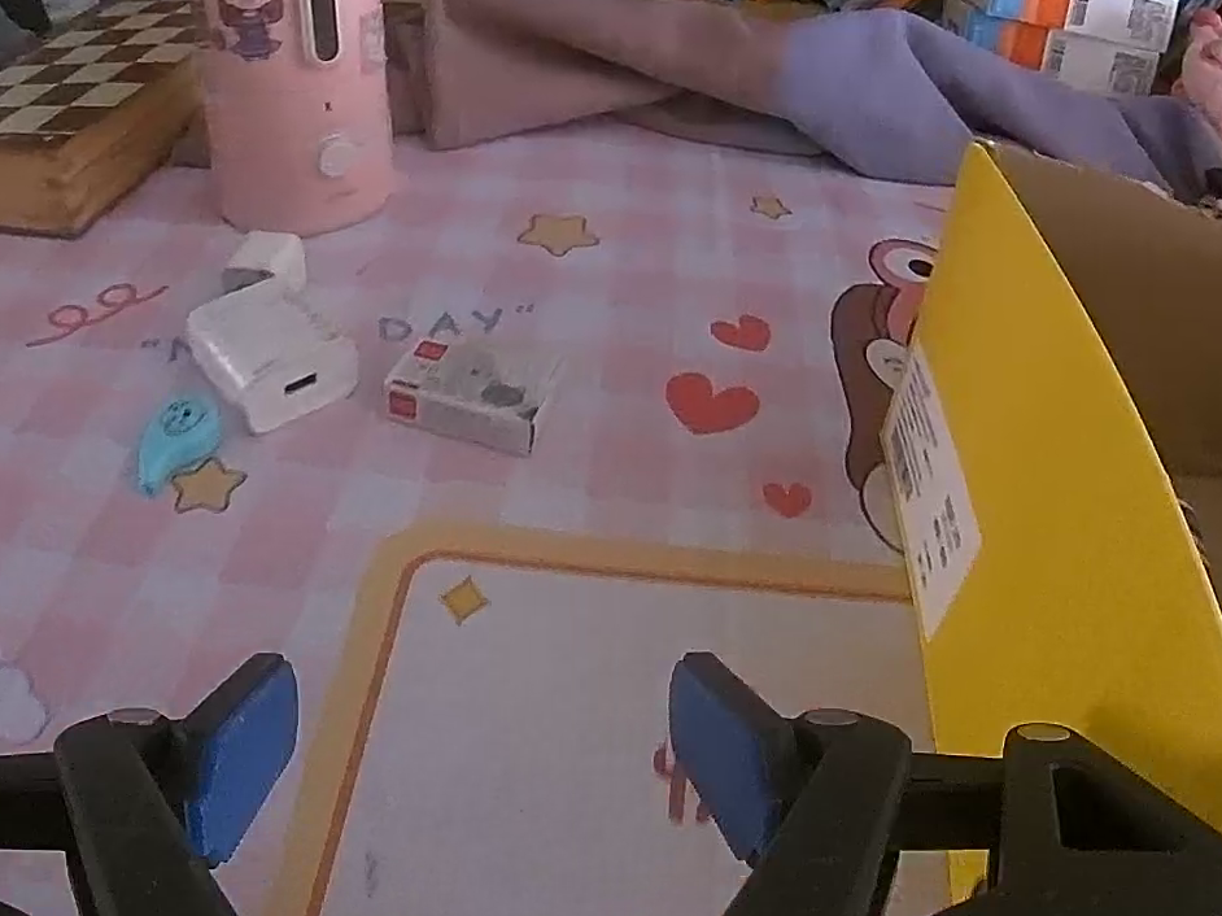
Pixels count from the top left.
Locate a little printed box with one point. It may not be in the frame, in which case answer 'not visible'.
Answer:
(x=472, y=393)
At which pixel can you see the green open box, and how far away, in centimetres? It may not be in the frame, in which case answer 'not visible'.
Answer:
not visible
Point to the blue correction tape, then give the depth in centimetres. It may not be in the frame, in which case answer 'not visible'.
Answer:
(x=180, y=443), 31.9 centimetres
